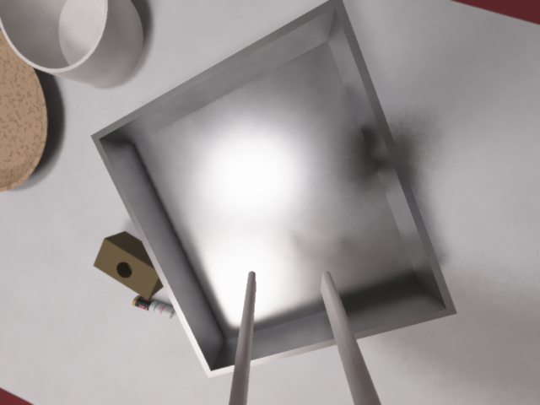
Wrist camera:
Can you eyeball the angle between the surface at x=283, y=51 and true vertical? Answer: 0°
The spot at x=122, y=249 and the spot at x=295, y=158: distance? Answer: 18.1 centimetres
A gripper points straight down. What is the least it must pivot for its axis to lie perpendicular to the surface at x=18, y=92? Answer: 0°
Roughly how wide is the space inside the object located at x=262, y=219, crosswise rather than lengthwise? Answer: 19.4 centimetres
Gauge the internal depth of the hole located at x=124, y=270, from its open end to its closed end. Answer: 1.3 centimetres
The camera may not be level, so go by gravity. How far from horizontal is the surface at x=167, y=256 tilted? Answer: 90°
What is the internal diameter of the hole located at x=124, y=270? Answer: 1.6 centimetres
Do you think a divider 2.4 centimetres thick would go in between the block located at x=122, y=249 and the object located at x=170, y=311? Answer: No
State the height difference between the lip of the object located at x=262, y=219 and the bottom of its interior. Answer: 3.4 centimetres
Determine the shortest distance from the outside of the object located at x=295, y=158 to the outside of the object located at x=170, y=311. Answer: 3.3 centimetres
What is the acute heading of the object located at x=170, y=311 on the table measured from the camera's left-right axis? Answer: 15°
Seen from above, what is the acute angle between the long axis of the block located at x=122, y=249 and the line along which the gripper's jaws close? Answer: 29°
